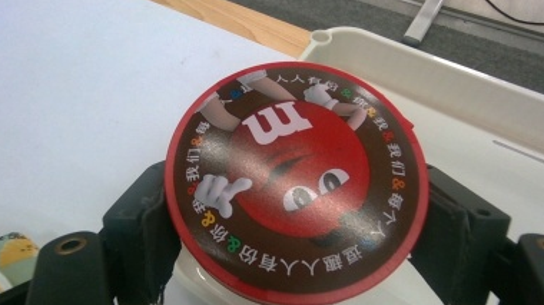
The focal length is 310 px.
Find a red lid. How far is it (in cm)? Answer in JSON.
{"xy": [297, 182], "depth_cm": 7.6}
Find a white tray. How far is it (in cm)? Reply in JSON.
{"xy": [490, 126], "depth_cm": 22.4}
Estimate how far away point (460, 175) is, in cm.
20.8
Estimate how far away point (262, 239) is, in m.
0.070
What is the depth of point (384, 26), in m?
1.336
